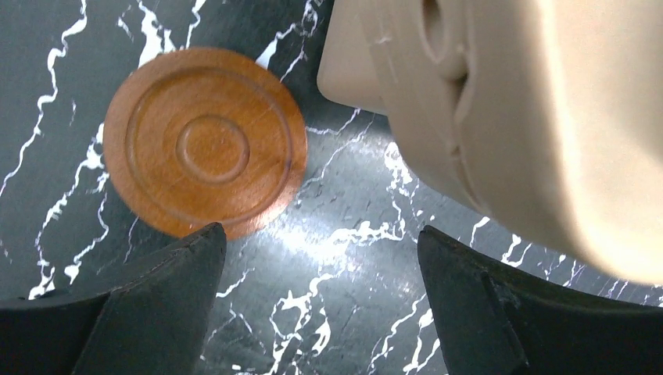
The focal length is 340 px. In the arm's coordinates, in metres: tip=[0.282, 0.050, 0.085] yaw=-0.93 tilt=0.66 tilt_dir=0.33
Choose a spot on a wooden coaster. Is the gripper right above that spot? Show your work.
Wooden coaster: pixel (206, 132)
Spot straight below the gripper: (297, 195)
Gap right in the image ~ -0.051 m
Gap up in the image ~ 0.038 m
Image right, in the arm's axes = (cos(yaw), sin(yaw)) = (cos(-0.93), sin(-0.93)) = (0.598, -0.802)
Image up, in the arm's axes = (-sin(yaw), cos(yaw)) = (0.802, 0.598)
Move = gap right * image right + gap up * image up = -0.051 * (0.598, -0.802) + 0.038 * (0.802, 0.598) = (0.000, 0.064) m
Target = tip + move = (0.282, 0.050) + (0.000, 0.064) = (0.282, 0.114) m
Length of the move = sqrt(0.000**2 + 0.064**2) = 0.064 m
Lined up (within 0.02 m)? 0.064 >= 0.02, so no
